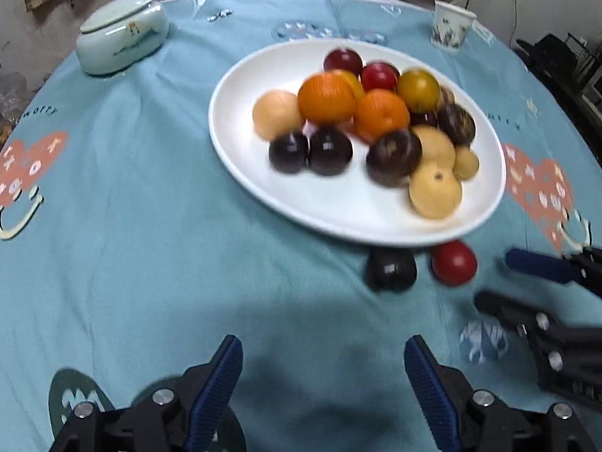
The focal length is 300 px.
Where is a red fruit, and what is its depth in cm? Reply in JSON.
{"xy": [454, 263], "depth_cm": 17.9}
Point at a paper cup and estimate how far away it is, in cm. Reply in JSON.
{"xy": [452, 26], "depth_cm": 31.4}
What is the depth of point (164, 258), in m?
0.171
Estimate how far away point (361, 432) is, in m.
0.149
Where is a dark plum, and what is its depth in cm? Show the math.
Location: (391, 270)
Opposite edges: (364, 268), (417, 271)
Span in pixels = sqrt((417 - 364)^2 + (271 - 268)^2) = 53 px
Physical span: about 3.3 cm
Depth = focal length * physical span / span in pixels = 300 * 3.3 / 53 = 18.7 cm
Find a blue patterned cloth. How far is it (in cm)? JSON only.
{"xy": [131, 246], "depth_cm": 17.0}
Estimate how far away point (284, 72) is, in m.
0.244
